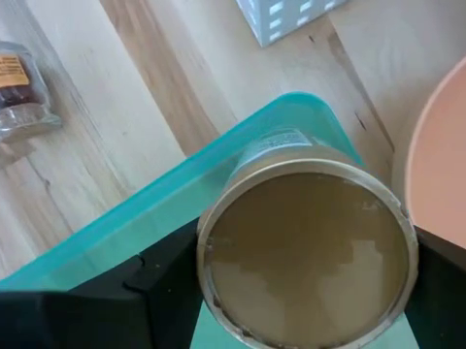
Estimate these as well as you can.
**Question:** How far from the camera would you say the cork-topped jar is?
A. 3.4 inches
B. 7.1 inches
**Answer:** B

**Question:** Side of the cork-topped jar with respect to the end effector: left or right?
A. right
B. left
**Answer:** B

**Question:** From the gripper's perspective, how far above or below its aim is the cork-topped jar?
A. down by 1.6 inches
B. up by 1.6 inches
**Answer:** B

